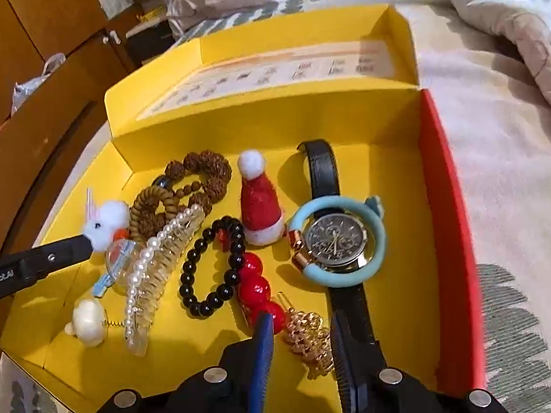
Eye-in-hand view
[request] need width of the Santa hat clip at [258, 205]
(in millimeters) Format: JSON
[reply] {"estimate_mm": 21}
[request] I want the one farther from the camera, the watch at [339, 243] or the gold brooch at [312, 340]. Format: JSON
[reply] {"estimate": "watch"}
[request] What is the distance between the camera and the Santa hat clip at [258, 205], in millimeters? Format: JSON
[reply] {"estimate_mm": 168}
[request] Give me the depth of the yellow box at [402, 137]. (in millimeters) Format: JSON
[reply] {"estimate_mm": 227}
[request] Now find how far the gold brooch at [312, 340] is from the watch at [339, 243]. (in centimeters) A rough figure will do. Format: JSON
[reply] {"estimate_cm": 6}
